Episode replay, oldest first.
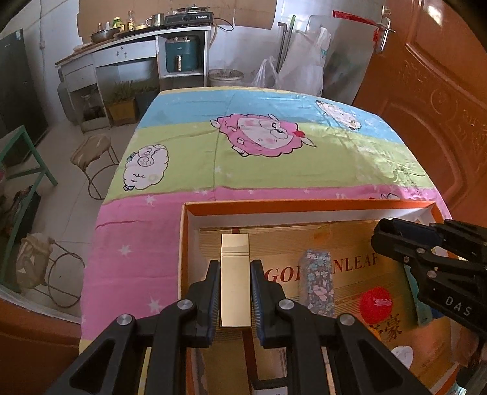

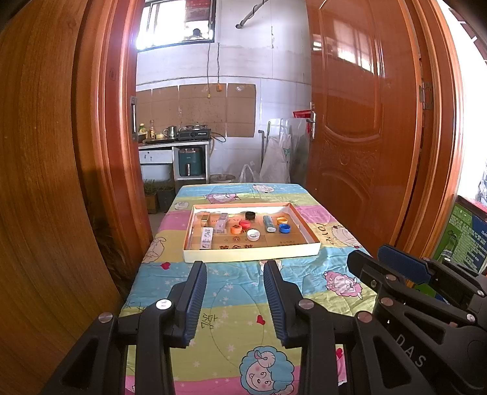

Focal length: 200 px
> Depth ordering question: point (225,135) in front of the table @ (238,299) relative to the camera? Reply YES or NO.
NO.
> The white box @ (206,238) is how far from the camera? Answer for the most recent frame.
45.0 cm.
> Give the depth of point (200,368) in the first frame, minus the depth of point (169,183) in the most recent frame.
-200.0 cm.
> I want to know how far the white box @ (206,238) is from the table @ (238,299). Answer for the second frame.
18.1 cm.
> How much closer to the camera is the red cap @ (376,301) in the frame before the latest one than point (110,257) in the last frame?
17.1 cm.
